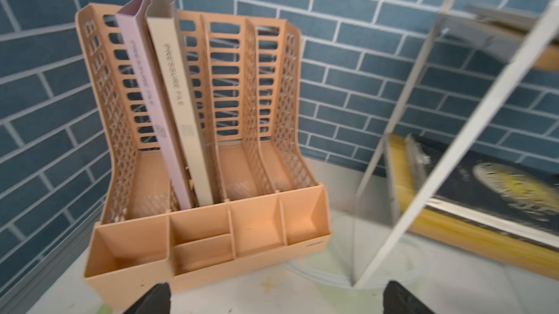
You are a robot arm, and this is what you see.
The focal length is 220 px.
The approach-axis offset between the TCP and the dark book is 0.17 metres.
The approach-axis offset between the TCP and the peach file organizer seen at (187, 236) is 0.20 metres.
The left-right offset of the dark book with respect to the end effector is 0.32 metres to the right.
The arm's lateral step to align the jaws with the peach file organizer seen at (187, 236) is 0.14 metres to the left.
